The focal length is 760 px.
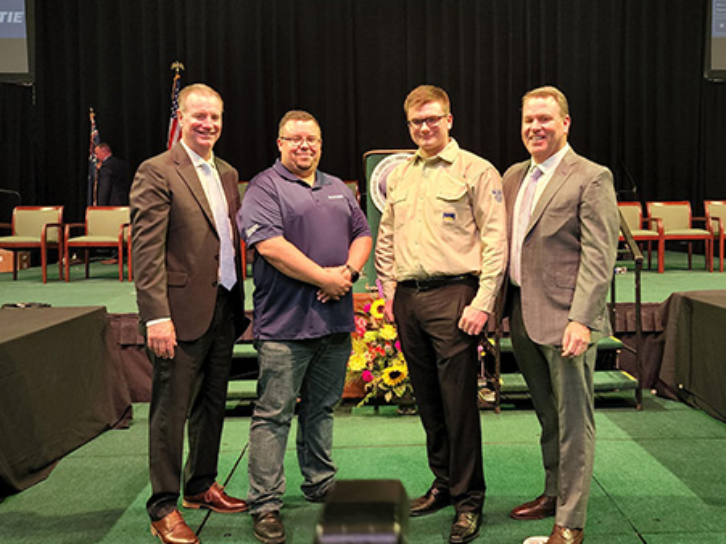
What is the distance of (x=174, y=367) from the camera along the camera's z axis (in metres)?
2.63

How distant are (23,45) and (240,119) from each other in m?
2.61

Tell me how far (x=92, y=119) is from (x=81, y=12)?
1459mm

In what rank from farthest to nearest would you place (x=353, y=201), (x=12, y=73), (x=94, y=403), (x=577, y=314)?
(x=12, y=73) > (x=94, y=403) > (x=353, y=201) > (x=577, y=314)

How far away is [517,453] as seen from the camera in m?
3.52

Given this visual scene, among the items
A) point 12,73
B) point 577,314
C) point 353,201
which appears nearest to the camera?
point 577,314

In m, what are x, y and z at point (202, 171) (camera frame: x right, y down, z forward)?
(-0.57, -0.36, 2.73)

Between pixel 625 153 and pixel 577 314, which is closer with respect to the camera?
pixel 577 314

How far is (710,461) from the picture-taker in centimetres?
336

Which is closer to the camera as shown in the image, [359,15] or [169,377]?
[169,377]

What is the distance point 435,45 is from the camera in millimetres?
9877

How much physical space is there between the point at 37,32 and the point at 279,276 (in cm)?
881

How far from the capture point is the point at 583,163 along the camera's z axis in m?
2.39

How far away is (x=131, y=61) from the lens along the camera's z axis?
998 cm

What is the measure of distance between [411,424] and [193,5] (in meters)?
7.53

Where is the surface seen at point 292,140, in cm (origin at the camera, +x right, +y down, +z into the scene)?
(-24, -45, 264)

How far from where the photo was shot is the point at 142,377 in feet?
15.4

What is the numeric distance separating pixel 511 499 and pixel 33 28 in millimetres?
8165

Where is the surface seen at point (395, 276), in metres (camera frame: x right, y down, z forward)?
(0.11, 0.01, 2.70)

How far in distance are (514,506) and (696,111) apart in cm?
861

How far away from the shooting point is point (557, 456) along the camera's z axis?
2.67m

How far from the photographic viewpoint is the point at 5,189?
34.6ft
